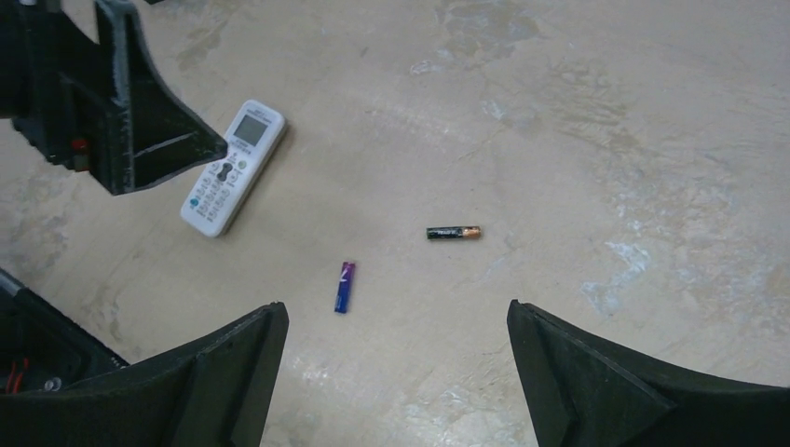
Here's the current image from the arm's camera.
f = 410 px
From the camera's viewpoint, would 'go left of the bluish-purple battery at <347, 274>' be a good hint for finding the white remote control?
yes
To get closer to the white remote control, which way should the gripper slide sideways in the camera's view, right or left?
left
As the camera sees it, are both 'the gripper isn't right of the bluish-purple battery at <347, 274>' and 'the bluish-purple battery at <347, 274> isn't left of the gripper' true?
no
